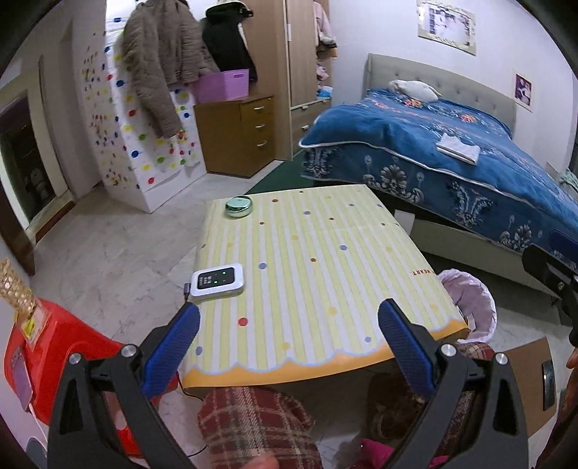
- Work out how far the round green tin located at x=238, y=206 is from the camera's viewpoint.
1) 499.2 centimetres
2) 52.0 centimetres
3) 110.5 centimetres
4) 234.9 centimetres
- 2
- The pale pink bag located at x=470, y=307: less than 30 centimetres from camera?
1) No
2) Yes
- 1
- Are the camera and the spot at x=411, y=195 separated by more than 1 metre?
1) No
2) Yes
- 1
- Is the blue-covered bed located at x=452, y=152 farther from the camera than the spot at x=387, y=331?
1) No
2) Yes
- 2
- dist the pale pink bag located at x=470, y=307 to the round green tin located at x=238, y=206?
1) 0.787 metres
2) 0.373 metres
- 1
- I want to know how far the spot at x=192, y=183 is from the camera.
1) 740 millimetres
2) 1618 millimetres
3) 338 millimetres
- 2
